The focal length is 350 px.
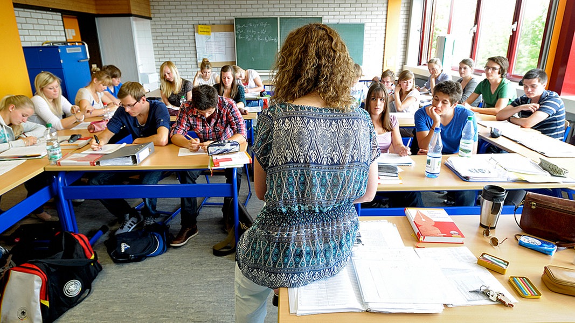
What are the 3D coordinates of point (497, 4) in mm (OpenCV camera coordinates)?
(3055, -2289, 5090)

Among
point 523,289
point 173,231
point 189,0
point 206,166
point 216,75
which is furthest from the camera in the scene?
point 189,0

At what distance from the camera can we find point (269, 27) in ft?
24.3

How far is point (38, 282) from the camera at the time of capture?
1904 mm

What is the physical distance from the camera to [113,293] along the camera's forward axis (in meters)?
2.25

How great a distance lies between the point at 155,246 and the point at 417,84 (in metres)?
6.14

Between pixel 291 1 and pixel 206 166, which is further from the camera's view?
pixel 291 1

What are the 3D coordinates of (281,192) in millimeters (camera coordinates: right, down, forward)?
(-19, 93, 1029)

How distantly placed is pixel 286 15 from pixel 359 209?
6.36 m

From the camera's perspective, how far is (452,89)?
2.57 metres

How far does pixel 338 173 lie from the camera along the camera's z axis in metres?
1.03

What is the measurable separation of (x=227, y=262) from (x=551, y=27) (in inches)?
164

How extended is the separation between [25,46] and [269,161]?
5072mm

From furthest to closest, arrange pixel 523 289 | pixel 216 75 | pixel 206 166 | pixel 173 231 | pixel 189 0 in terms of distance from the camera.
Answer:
1. pixel 189 0
2. pixel 216 75
3. pixel 173 231
4. pixel 206 166
5. pixel 523 289

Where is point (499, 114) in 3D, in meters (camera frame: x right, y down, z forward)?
(2.18, -0.48, 3.59)

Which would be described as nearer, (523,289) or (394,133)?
(523,289)

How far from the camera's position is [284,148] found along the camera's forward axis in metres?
1.00

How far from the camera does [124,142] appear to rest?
336cm

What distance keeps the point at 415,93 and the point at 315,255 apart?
384cm

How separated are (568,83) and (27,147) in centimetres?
514

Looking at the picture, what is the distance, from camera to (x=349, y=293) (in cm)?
107

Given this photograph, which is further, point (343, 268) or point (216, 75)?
point (216, 75)

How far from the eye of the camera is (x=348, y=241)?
3.78ft
